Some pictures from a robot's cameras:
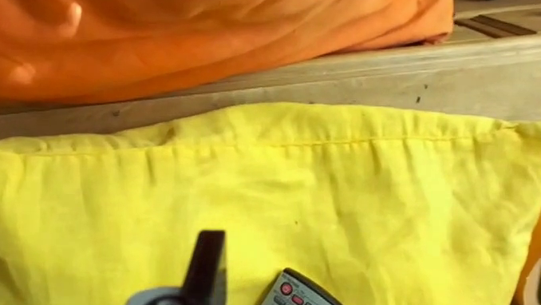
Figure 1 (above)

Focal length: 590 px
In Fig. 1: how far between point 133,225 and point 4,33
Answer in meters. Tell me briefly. That's roughly 0.134 m.
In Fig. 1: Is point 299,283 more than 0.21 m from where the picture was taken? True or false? True
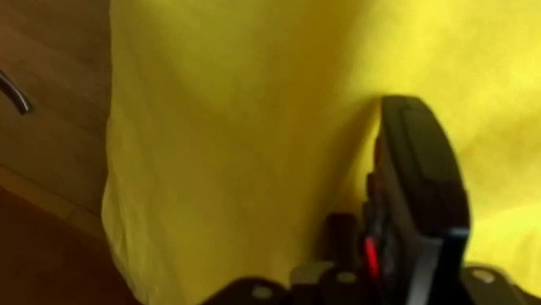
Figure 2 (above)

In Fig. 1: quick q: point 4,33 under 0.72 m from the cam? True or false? True
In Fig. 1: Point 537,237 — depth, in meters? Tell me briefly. It's about 0.480 m away.
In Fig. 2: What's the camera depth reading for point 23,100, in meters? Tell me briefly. Somewhere near 0.448 m.
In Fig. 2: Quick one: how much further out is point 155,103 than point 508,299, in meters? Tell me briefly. About 0.114 m.
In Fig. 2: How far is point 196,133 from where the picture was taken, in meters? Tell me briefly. Point 196,133 sits about 0.226 m away.
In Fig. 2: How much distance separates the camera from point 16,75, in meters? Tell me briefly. It's about 0.435 m away.
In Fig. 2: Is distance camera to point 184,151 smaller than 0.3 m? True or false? True
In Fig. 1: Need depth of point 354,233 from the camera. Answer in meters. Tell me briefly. Maybe 0.432 m.
